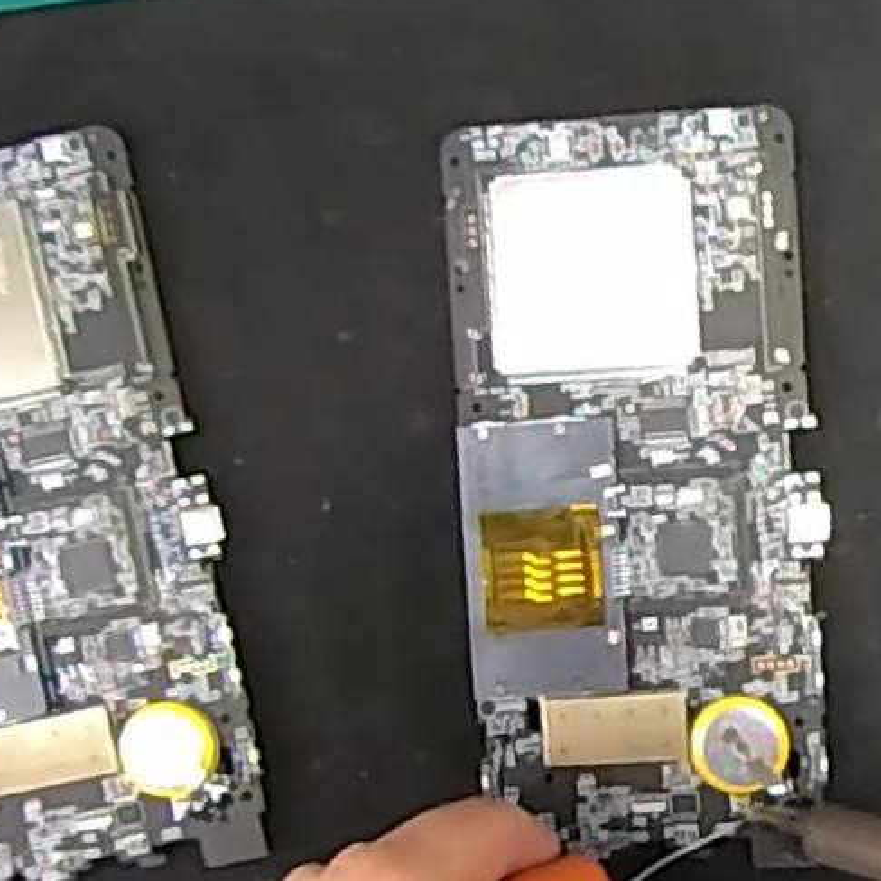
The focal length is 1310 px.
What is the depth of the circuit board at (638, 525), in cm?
27.1
